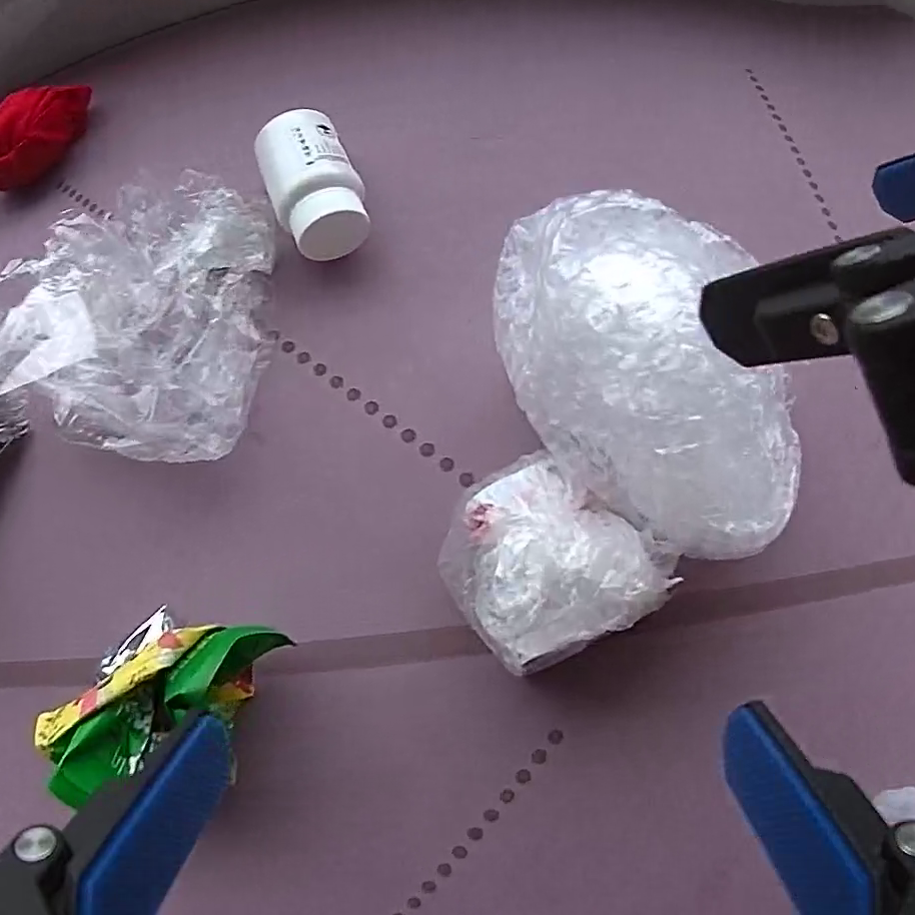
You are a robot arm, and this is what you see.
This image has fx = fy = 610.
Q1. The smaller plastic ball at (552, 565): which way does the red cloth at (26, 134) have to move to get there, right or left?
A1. right

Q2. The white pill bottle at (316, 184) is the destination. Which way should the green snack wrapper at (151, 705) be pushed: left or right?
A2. right

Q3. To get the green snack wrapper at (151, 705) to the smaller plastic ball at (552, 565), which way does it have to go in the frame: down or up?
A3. up

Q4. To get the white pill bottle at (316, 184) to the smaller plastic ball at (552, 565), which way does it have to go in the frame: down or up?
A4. down

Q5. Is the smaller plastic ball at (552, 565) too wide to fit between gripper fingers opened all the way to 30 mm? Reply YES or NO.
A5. YES

